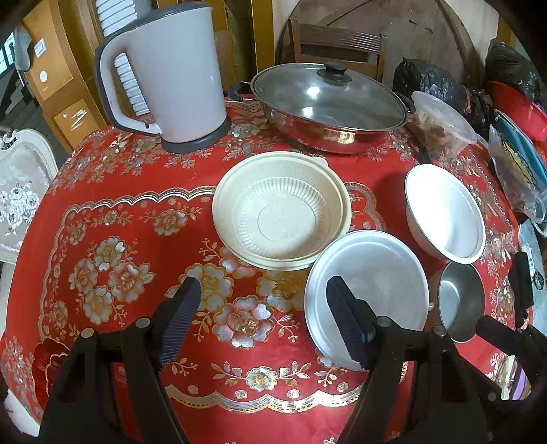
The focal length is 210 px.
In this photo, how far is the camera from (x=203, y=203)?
0.277m

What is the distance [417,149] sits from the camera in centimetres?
32.6

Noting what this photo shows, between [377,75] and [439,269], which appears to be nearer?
[439,269]

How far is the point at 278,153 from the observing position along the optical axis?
0.249 m

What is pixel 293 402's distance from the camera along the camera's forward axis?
153 mm

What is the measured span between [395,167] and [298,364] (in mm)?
329

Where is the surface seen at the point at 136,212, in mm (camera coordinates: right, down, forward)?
(-190, -17, 276)

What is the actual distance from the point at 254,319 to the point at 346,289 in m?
0.131

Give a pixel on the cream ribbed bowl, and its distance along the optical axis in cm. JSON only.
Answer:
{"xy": [279, 215], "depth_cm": 26.1}

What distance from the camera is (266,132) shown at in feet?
1.148

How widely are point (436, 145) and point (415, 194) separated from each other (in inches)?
7.49

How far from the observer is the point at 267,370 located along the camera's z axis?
0.173m

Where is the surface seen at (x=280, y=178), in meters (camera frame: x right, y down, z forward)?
(0.022, -0.059, 0.269)

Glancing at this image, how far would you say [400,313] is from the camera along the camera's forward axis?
0.564 feet

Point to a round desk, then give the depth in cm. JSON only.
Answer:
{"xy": [102, 212], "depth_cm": 28.3}

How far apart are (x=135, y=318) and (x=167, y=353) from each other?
0.188 metres

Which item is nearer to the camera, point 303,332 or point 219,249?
point 303,332

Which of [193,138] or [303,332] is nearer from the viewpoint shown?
[303,332]

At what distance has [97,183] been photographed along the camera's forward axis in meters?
0.321
